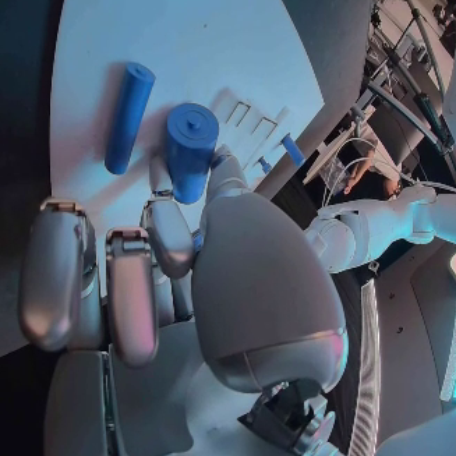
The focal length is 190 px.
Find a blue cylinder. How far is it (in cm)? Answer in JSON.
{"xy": [138, 81], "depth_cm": 7.0}
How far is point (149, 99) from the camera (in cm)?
9.7
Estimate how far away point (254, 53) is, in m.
0.12
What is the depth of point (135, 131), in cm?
8.9
